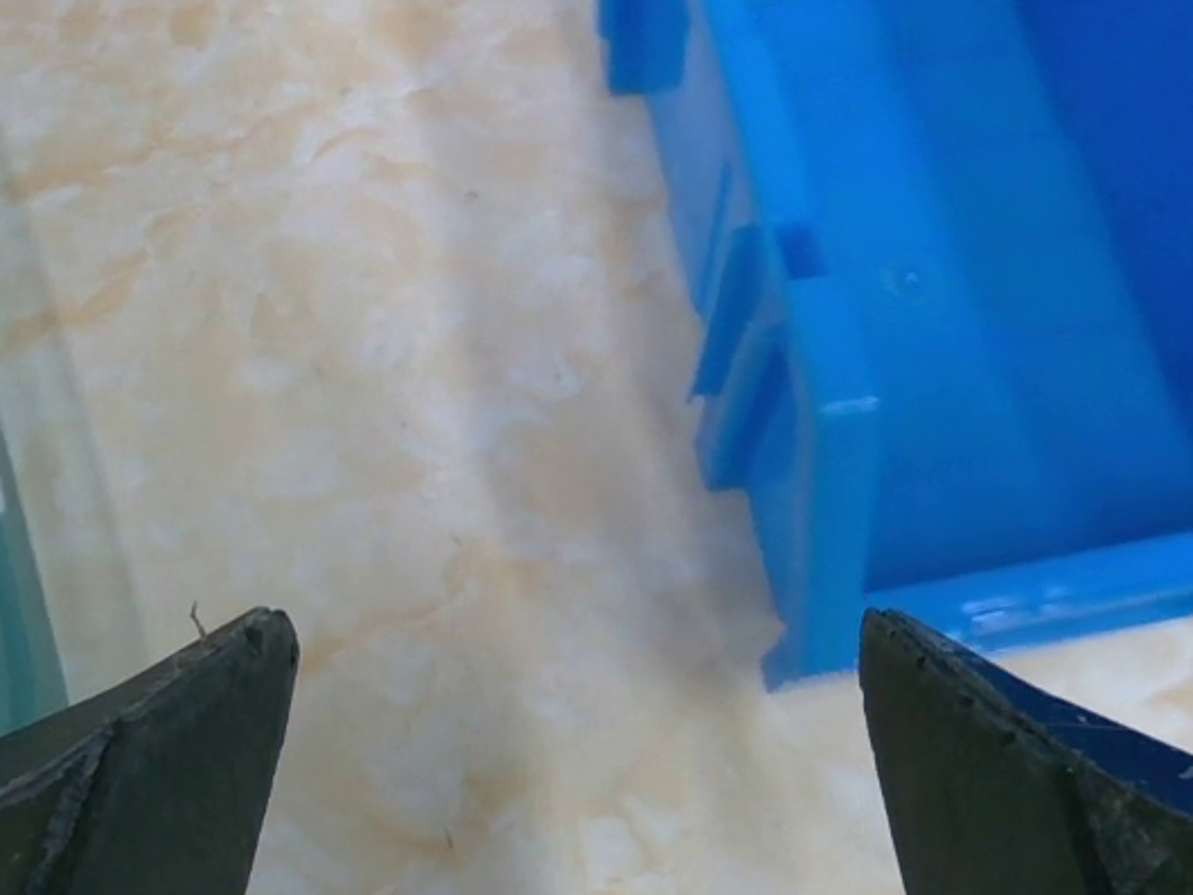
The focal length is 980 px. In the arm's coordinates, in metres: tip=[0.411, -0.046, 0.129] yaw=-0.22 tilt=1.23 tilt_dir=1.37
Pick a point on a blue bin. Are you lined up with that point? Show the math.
Blue bin: at (1092, 206)
Where the gripper would land if it went straight down: (595, 734)
Error right in the image: about 0.153 m
Error up in the image: about 0.155 m
Image right, in the arm's axes = (cos(yaw), sin(yaw)) = (cos(-0.22), sin(-0.22)) = (0.976, -0.218)
Image up, in the arm's axes = (-sin(yaw), cos(yaw)) = (0.218, 0.976)
Move = error right * image right + error up * image up = 0.153 * (0.976, -0.218) + 0.155 * (0.218, 0.976) = (0.183, 0.118) m
New position = tip + move = (0.411, -0.046) + (0.183, 0.118) = (0.594, 0.072) m
Distance to move = sqrt(0.183^2 + 0.118^2) = 0.218 m
Lined up (within 0.02 m)? 0.218 >= 0.02, so no
